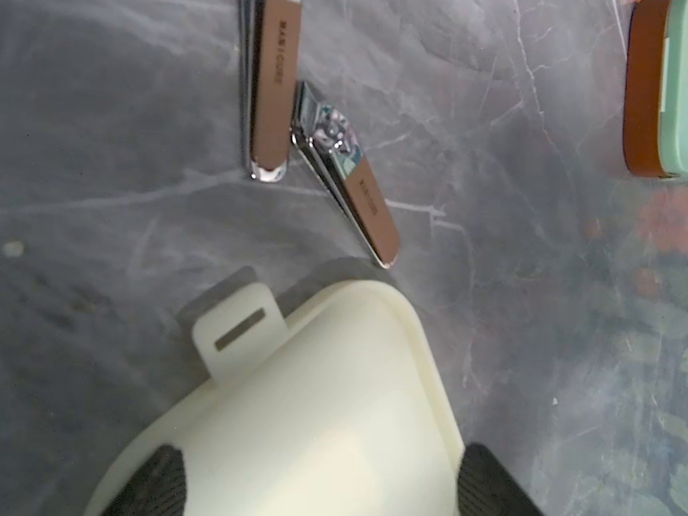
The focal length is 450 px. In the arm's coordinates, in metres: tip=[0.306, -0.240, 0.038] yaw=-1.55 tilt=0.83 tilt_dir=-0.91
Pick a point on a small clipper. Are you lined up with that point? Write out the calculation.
Small clipper: at (326, 139)
Spot straight below the gripper: (262, 422)
Offset right in the image ≈ 0.017 m
Offset up in the image ≈ 0.070 m
Image right, in the arm's axes = (cos(yaw), sin(yaw)) = (cos(-1.55), sin(-1.55)) = (0.021, -1.000)
Image up, in the arm's axes = (-sin(yaw), cos(yaw)) = (1.000, 0.021)
Move = offset right × image right + offset up × image up = 0.017 × (0.021, -1.000) + 0.070 × (1.000, 0.021) = (0.070, -0.016) m
New position = tip + move = (0.306, -0.240) + (0.070, -0.016) = (0.376, -0.256) m
Length of the move = √(0.070² + (-0.016)²) = 0.072 m
Lined up (within 0.02 m)? 0.072 ≥ 0.02, so no
